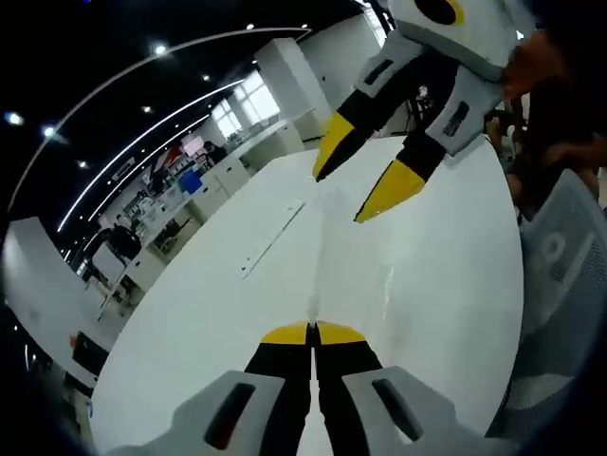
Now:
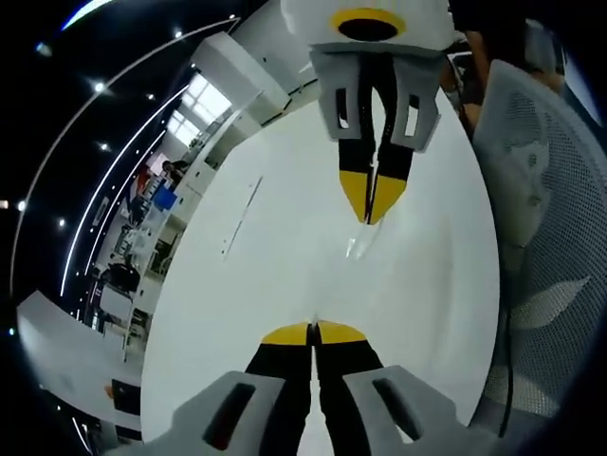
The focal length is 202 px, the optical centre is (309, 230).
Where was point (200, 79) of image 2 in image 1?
[257, 77]
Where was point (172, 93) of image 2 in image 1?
[227, 81]
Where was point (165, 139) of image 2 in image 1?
[206, 123]
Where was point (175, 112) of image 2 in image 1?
[224, 101]
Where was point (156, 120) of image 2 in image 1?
[203, 102]
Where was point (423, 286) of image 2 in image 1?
[448, 368]
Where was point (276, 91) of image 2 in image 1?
[326, 113]
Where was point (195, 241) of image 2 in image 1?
[212, 241]
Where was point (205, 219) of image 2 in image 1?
[228, 223]
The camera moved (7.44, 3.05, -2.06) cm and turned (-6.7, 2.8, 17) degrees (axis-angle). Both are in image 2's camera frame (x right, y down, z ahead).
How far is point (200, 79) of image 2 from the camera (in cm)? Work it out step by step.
Same point in image 1: (257, 77)
Lens distortion: too large to triangulate
Depth by eye: about 333.9 cm
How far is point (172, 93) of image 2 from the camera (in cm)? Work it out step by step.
Same point in image 1: (227, 81)
Lens distortion: too large to triangulate
Depth by eye: about 329.3 cm
